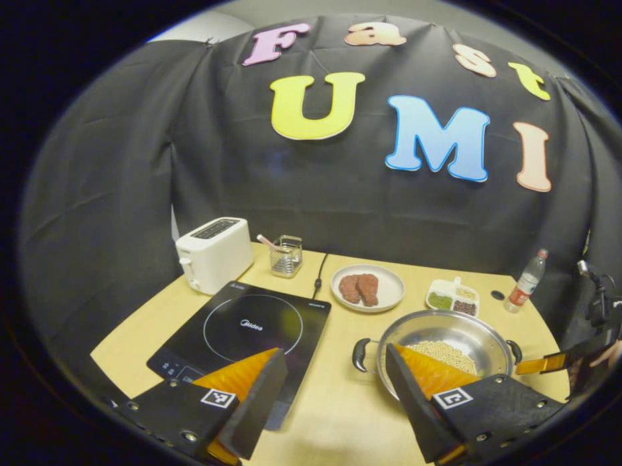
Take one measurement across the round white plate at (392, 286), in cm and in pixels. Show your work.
Actual span: about 21.6 cm
Opposite edges: (331, 288), (404, 288)
Apparent span = 404 - 331 = 73 px
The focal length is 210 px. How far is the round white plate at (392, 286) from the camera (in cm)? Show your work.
Depth = focal length * actual span / apparent span = 210 * 21.6 / 73 = 62.1 cm
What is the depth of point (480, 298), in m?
0.573
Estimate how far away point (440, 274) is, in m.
0.708
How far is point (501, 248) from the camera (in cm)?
66.2
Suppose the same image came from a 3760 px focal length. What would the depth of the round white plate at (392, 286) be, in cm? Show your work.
Depth = focal length * actual span / apparent span = 3760 * 21.6 / 73 = 1112.5 cm
